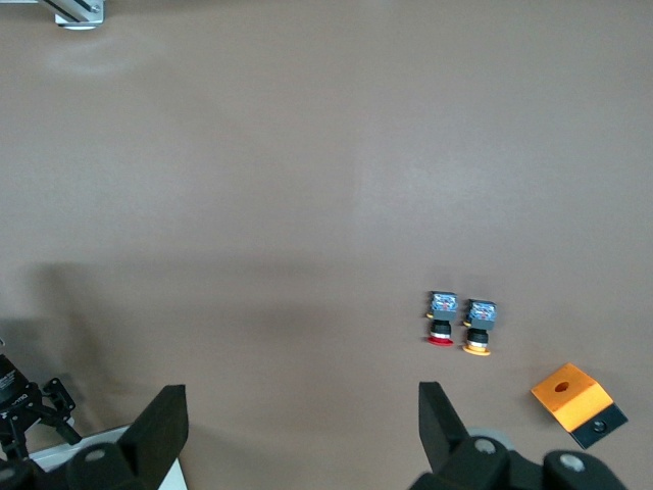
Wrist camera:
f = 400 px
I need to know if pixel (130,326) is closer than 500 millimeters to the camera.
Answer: no
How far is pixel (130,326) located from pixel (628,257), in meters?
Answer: Approximately 0.774 meters.
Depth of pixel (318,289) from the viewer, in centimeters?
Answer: 61.5 centimeters.
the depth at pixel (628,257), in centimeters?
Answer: The depth is 56.7 centimeters.
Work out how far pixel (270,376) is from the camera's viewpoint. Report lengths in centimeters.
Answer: I'd say 63.0 centimeters.
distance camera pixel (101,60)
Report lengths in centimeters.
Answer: It's roughly 62.2 centimeters from the lens.
